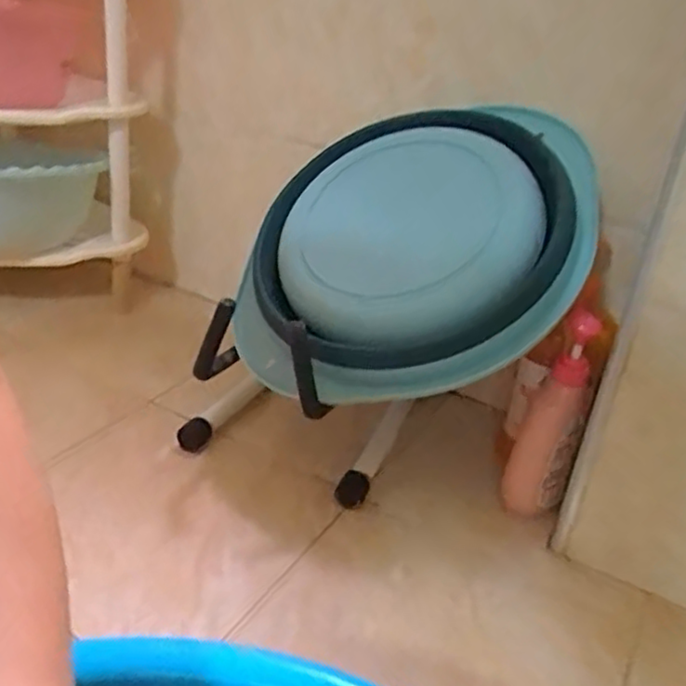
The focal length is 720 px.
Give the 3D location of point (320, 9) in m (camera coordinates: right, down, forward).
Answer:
(-0.029, -0.427, 0.921)

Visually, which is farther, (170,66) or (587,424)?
(170,66)

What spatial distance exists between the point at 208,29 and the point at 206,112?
0.371ft

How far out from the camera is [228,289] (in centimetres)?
114.2

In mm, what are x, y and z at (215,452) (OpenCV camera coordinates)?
(-146, 125, 821)

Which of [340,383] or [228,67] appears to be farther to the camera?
[228,67]

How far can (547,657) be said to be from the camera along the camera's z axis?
60.8cm

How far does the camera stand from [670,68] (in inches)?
24.78

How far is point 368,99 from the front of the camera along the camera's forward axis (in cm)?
91.9

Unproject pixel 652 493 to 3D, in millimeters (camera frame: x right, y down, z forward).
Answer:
(284, 138, 661)

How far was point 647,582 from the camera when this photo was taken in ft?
2.28

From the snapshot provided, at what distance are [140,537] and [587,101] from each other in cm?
72.0

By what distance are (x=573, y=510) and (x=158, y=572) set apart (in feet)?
1.34

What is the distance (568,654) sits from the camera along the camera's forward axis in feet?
2.02

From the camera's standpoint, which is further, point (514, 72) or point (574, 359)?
point (514, 72)

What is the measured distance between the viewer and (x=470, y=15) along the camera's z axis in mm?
827

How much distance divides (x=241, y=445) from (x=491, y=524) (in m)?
0.30

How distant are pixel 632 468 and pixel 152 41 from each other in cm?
82.8

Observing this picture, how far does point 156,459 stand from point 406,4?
61.3 centimetres

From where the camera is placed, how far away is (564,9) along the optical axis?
772 mm

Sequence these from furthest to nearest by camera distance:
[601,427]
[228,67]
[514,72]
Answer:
1. [228,67]
2. [514,72]
3. [601,427]

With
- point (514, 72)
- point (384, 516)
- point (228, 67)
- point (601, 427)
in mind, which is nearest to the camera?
point (601, 427)

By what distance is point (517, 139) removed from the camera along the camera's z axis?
0.75 meters
